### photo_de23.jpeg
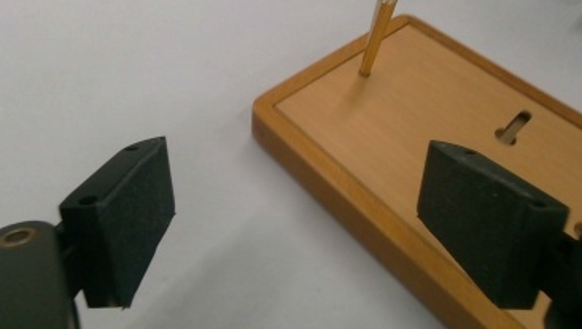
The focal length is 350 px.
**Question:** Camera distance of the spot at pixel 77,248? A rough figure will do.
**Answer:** Around 0.07 m

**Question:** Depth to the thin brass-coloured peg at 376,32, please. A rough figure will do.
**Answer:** Around 0.16 m

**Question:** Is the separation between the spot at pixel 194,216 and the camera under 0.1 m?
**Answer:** No

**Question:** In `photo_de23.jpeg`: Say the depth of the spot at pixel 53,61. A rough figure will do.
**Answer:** Around 0.18 m

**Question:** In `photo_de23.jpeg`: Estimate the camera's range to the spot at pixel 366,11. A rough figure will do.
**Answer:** Around 0.24 m

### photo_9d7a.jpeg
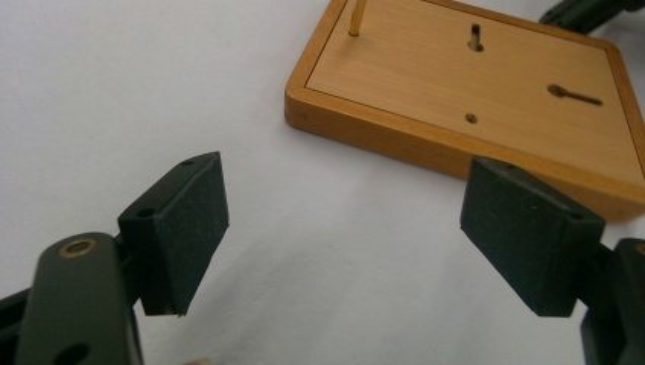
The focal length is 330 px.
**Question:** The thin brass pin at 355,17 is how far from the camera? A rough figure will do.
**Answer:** Around 0.17 m

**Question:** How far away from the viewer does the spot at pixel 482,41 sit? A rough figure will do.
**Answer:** Around 0.19 m

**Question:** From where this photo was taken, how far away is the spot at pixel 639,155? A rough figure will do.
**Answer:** Around 0.15 m

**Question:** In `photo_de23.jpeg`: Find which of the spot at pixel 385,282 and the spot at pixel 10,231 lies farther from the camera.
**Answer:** The spot at pixel 385,282

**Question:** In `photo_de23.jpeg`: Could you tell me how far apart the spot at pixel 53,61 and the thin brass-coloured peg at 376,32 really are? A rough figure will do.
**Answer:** Around 0.17 m

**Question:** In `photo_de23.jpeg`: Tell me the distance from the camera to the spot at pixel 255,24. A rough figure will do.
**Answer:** Around 0.22 m

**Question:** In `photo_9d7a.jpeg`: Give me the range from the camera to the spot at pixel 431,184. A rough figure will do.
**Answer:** Around 0.15 m

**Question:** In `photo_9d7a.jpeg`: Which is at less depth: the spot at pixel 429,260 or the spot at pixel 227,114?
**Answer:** The spot at pixel 429,260

